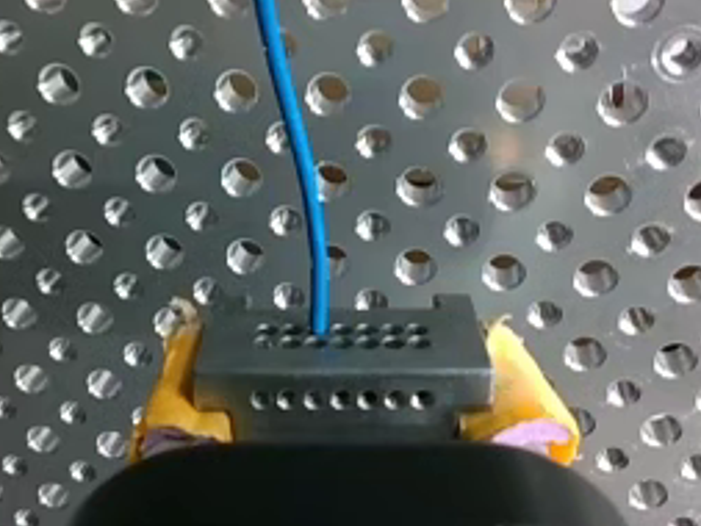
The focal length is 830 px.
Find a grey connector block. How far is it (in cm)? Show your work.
Pixel: (375, 383)
Edge pixels: (195, 369), (489, 369)
Size in pixels = 489 - 195 = 294 px
True size ≈ 4.0 cm
Depth = focal length × true size / size in pixels = 830 × 4.0 / 294 = 11.3 cm
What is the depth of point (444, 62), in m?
0.172
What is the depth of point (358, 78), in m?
0.176
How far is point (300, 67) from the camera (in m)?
0.177
